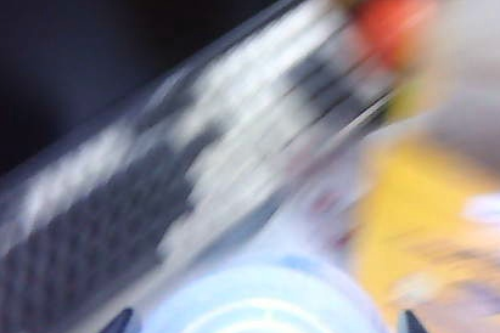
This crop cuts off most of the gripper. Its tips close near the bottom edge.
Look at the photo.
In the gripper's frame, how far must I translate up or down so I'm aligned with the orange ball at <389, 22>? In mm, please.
96 millimetres down
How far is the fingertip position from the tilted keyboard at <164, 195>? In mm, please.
398 millimetres
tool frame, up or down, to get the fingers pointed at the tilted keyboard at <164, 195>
down
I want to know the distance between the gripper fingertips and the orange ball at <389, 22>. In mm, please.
406 millimetres
